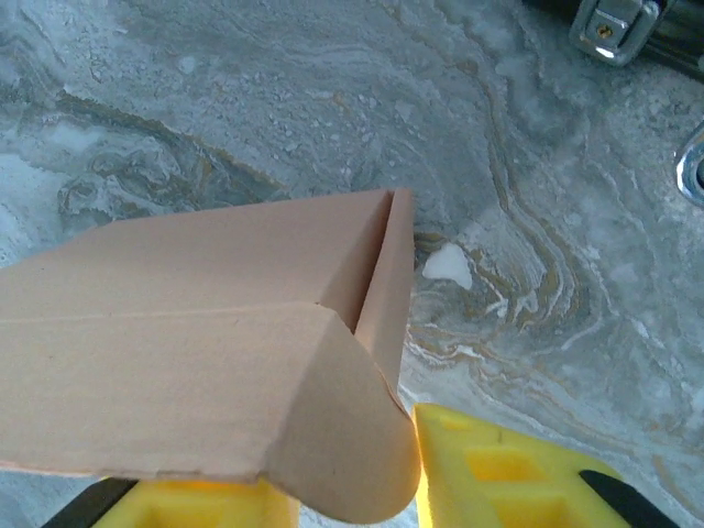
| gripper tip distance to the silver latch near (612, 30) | 6.4 in |
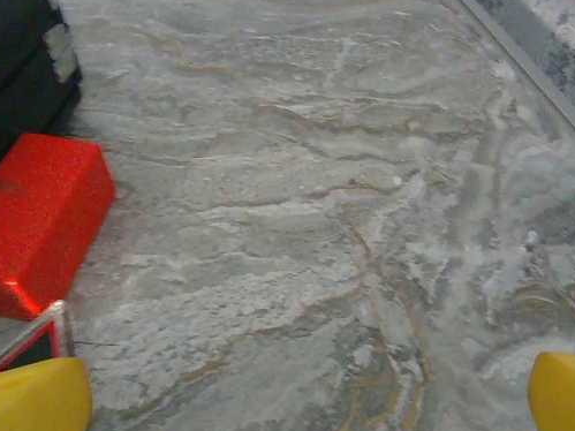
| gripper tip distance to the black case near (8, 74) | 5.9 in |
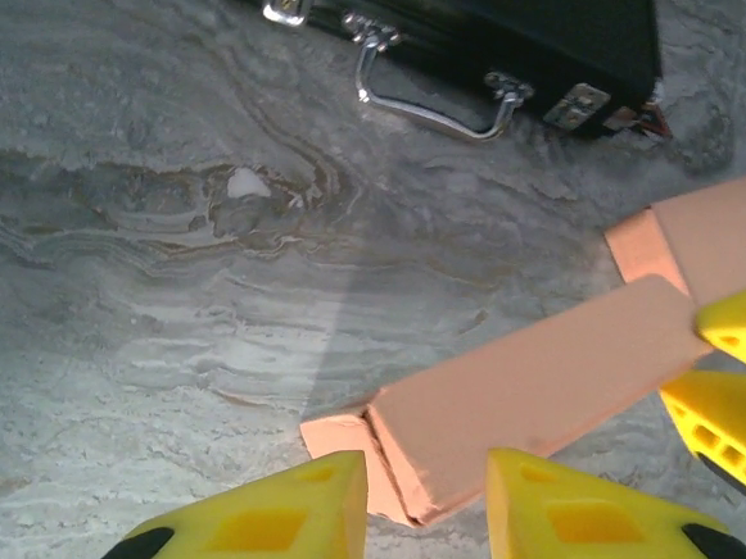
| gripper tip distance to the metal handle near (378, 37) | 10.6 in |
